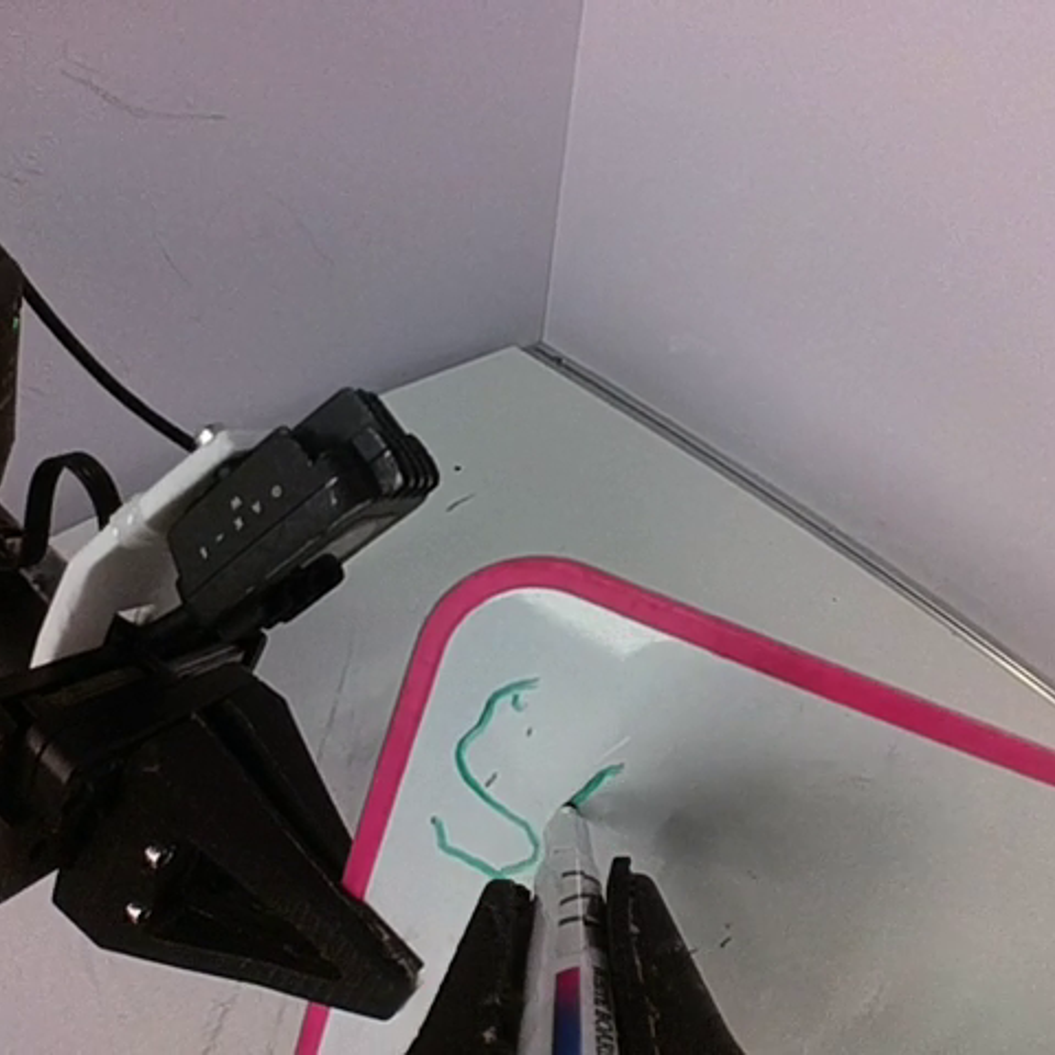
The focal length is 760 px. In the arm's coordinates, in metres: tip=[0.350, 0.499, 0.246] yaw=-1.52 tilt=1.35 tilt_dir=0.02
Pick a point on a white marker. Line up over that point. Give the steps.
White marker: pixel (576, 935)
Spot straight below the gripper: (581, 907)
Error right in the image ≈ -0.004 m
Error up in the image ≈ -0.011 m
Image right, in the arm's axes = (cos(yaw), sin(yaw)) = (cos(-1.52), sin(-1.52)) = (0.051, -0.999)
Image up, in the arm's axes = (-sin(yaw), cos(yaw)) = (0.999, 0.051)
Move = error right × image right + error up × image up = -0.004 × (0.051, -0.999) + (-0.011) × (0.999, 0.051) = (-0.011, 0.003) m
New position = tip + move = (0.350, 0.499) + (-0.011, 0.003) = (0.339, 0.502) m
Distance to move = √((-0.011)² + 0.003²) = 0.011 m
Lined up before moving (within 0.02 m)? 0.011 < 0.02, so yes
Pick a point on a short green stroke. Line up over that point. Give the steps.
Short green stroke: pixel (598, 781)
Spot straight below the gripper: (581, 907)
Error right in the image ≈ 0.007 m
Error up in the image ≈ 0.037 m
Image right, in the arm's axes = (cos(yaw), sin(yaw)) = (cos(-1.52), sin(-1.52)) = (0.051, -0.999)
Image up, in the arm's axes = (-sin(yaw), cos(yaw)) = (0.999, 0.051)
Move = error right × image right + error up × image up = 0.007 × (0.051, -0.999) + 0.037 × (0.999, 0.051) = (0.037, -0.005) m
New position = tip + move = (0.350, 0.499) + (0.037, -0.005) = (0.387, 0.494) m
Distance to move = √(0.037² + (-0.005)²) = 0.037 m
Lined up before moving (within 0.02 m)? 0.037 ≥ 0.02, so no
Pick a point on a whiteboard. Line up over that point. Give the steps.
Whiteboard: pixel (911, 858)
Spot straight below the gripper: (581, 907)
Error right in the image ≈ 0.065 m
Error up in the image ≈ 0.015 m
Image right, in the arm's axes = (cos(yaw), sin(yaw)) = (cos(-1.52), sin(-1.52)) = (0.051, -0.999)
Image up, in the arm's axes = (-sin(yaw), cos(yaw)) = (0.999, 0.051)
Move = error right × image right + error up × image up = 0.065 × (0.051, -0.999) + 0.015 × (0.999, 0.051) = (0.018, -0.064) m
New position = tip + move = (0.350, 0.499) + (0.018, -0.064) = (0.368, 0.435) m
Distance to move = √(0.018² + (-0.064)²) = 0.066 m
Lined up before moving (within 0.02 m)? 0.066 ≥ 0.02, so no
